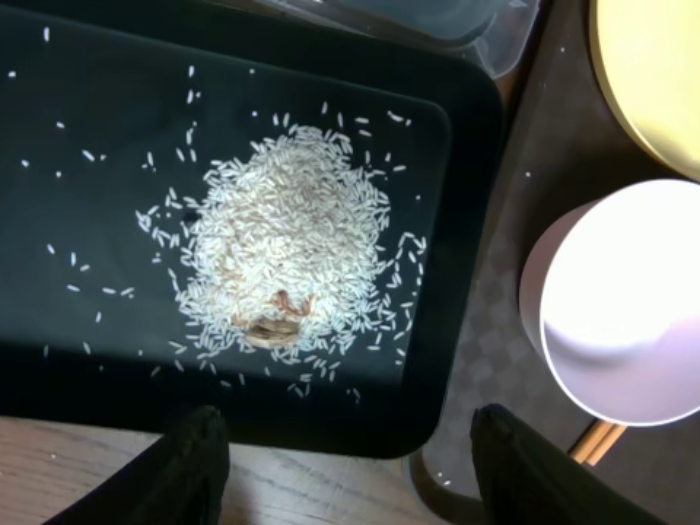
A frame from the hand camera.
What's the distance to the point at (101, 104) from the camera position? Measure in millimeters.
It's 221 millimeters away.

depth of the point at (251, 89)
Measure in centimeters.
I'd say 23 centimeters.

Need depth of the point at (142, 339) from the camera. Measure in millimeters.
I'd estimate 239 millimeters.

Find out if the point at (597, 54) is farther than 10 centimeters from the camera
Yep.

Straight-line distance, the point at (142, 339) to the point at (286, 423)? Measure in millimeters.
Roughly 85 millimeters.

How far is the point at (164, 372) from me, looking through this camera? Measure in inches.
Depth: 10 inches.

